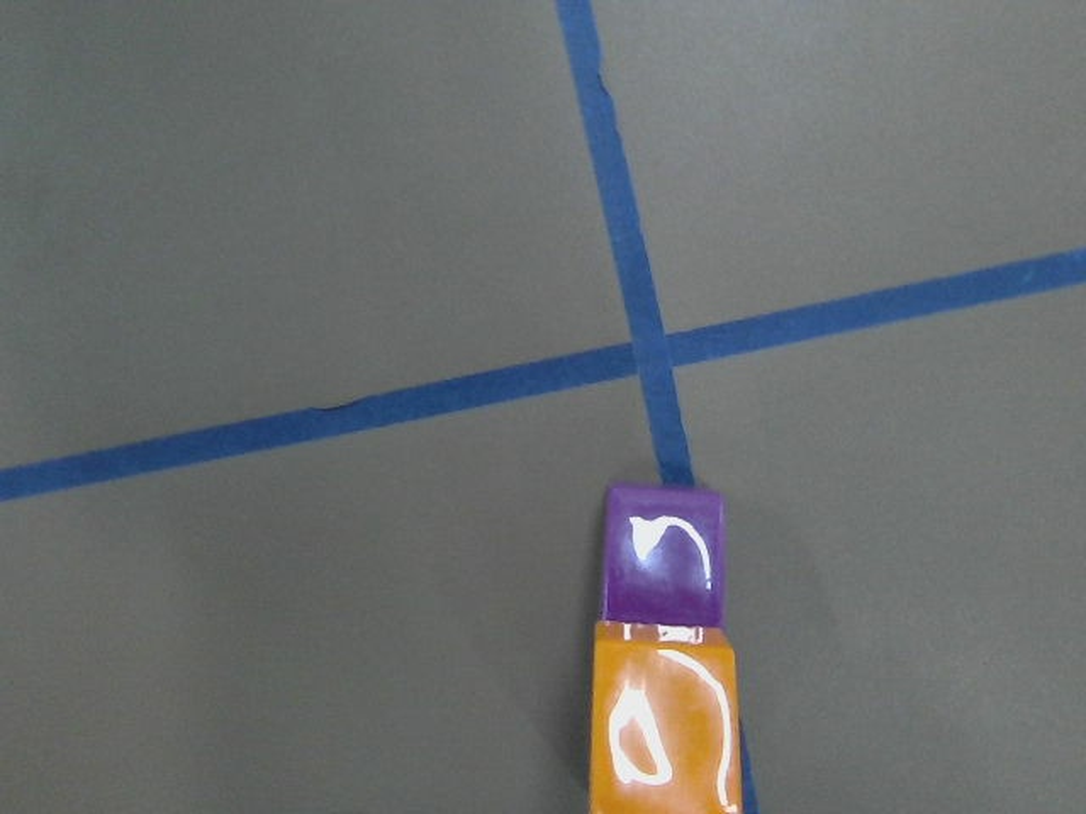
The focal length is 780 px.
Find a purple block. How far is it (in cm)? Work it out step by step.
Pixel: (666, 529)
Endpoints: (605, 552), (724, 558)
Apparent size = √((724 - 605)² + (558 - 552)²) = 119 px
True size ≈ 3.1 cm
Distance from the camera = focal length × true size / apparent size = 780 × 3.1 / 119 = 20.3 cm
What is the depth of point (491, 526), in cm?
23.7
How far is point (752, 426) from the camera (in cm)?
23.1
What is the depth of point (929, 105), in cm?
22.9
